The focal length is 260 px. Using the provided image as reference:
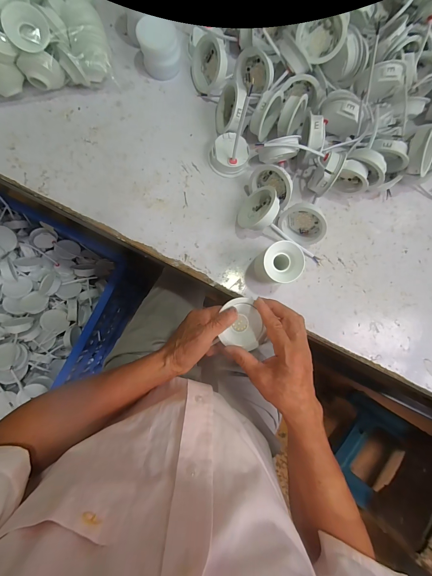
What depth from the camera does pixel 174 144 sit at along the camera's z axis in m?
0.444

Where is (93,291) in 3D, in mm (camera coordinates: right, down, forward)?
(-373, 11, 800)

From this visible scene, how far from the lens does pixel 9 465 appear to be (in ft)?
0.740

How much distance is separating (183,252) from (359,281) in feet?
0.981

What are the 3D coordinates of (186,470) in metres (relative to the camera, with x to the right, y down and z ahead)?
(-0.027, 0.172, 0.249)

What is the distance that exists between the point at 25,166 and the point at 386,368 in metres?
0.661

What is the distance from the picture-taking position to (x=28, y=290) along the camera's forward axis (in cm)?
77.5

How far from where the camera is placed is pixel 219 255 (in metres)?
0.427

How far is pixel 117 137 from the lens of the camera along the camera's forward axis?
0.437 m

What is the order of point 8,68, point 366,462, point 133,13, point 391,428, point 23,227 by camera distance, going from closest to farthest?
point 8,68 < point 133,13 < point 23,227 < point 391,428 < point 366,462

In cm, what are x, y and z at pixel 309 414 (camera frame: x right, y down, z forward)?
(11.1, 15.1, 31.3)

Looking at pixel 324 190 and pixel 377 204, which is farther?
pixel 377 204

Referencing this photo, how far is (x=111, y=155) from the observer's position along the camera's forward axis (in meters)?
0.434

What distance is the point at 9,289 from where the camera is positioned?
0.749 metres

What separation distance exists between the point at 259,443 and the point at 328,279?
0.895 ft

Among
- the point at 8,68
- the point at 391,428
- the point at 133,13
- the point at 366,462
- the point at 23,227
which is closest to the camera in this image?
the point at 8,68

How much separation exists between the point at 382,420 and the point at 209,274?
3.108 feet

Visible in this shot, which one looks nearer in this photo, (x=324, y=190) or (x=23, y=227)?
(x=324, y=190)

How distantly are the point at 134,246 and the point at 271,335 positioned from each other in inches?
10.01

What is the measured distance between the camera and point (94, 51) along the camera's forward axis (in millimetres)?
400

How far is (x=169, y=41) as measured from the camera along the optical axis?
0.417 metres

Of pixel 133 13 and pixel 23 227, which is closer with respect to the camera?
pixel 133 13

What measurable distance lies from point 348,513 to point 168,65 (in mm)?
687
